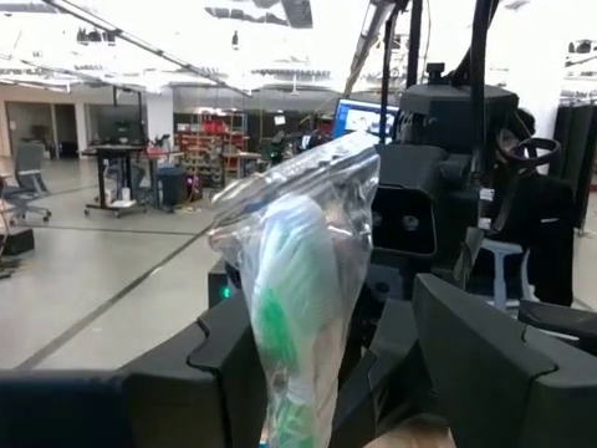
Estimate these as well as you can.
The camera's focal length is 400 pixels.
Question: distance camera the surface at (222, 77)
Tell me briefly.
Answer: The surface at (222, 77) is at a depth of 542.7 cm.

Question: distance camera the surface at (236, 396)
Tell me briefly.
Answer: The surface at (236, 396) is at a depth of 6.7 cm.

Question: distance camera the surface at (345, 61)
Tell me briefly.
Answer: The surface at (345, 61) is at a depth of 538.5 cm.

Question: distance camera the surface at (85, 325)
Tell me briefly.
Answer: The surface at (85, 325) is at a depth of 272.8 cm.

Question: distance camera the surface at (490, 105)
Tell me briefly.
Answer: The surface at (490, 105) is at a depth of 22.2 cm.

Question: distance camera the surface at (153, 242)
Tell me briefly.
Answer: The surface at (153, 242) is at a depth of 472.8 cm.

